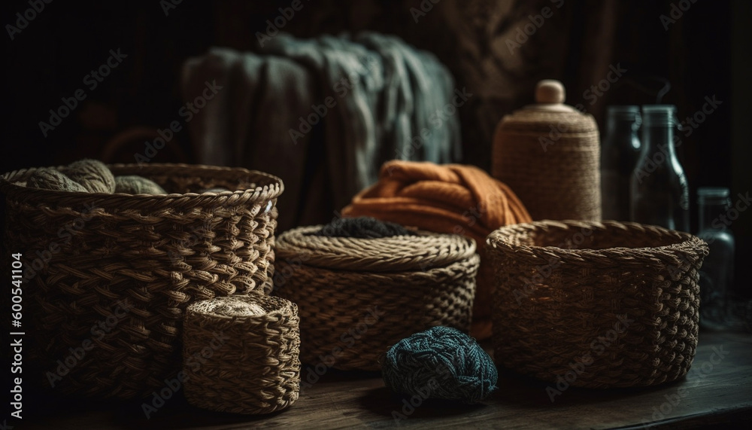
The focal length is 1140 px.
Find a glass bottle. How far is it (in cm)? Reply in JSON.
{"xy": [717, 257], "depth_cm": 149.0}
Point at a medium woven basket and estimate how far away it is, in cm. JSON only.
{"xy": [596, 302], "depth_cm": 119.7}
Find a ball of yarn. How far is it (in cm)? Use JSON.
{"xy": [440, 367], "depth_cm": 116.4}
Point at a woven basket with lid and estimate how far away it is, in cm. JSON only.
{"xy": [372, 291], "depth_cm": 126.1}
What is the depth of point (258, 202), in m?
1.21
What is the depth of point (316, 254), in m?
1.28
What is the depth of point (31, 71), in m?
1.86
